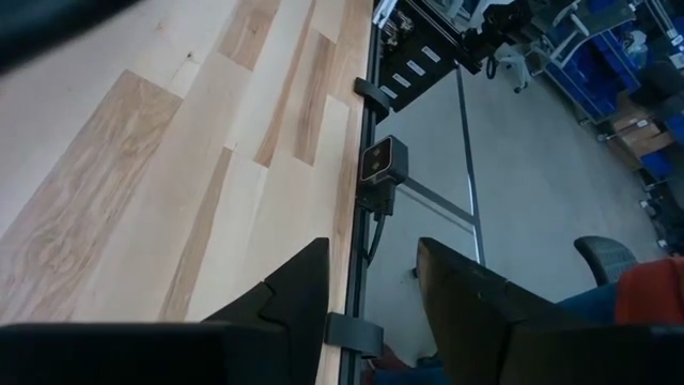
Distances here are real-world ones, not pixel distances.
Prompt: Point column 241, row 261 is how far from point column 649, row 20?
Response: Somewhere around 4374 millimeters.

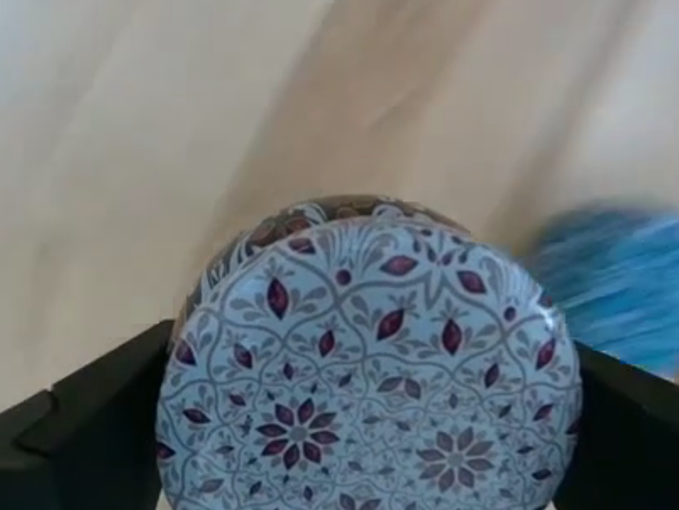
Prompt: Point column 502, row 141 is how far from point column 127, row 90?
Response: Somewhere around 121 millimeters.

